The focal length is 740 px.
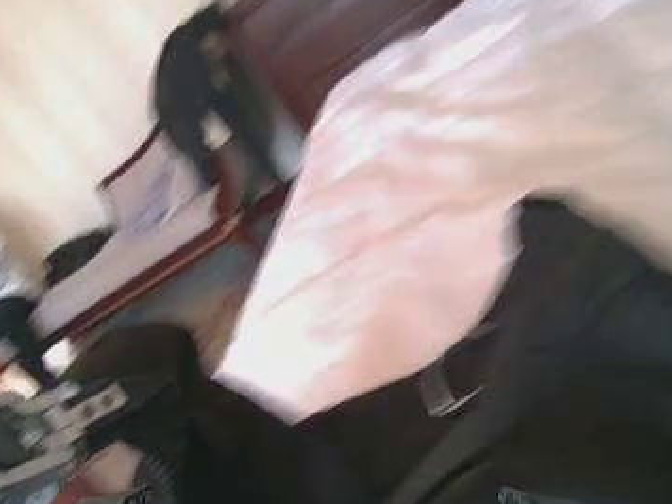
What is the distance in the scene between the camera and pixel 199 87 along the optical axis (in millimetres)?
2830

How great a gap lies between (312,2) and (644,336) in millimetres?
2828

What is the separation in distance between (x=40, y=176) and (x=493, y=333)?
398.5cm

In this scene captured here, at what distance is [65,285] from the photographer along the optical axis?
366.3 cm

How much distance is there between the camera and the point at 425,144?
959 mm

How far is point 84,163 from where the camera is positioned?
3949 mm

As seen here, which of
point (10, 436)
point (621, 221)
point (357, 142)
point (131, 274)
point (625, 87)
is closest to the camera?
point (10, 436)

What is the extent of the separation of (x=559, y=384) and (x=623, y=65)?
493mm

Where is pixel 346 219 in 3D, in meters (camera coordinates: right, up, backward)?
(0.012, 0.036, -0.895)

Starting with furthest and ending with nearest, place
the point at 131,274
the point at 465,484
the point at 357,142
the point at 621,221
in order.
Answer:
the point at 131,274, the point at 357,142, the point at 621,221, the point at 465,484

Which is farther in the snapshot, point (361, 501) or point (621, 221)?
point (621, 221)

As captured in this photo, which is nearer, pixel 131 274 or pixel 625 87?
pixel 625 87

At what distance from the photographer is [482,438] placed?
365mm

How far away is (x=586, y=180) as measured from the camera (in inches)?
23.68

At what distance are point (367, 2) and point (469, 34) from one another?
1763 mm

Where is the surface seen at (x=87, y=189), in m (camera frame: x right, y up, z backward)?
(-1.353, 0.336, -4.015)

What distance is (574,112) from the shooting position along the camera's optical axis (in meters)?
0.727

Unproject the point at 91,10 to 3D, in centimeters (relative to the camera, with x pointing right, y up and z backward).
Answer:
(-116.7, 114.6, -359.0)

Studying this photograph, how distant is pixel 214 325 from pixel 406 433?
104.01 inches

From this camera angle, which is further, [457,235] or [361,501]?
[457,235]

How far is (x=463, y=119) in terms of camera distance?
935mm

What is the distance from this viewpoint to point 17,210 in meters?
4.133

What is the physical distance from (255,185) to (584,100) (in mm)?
2628
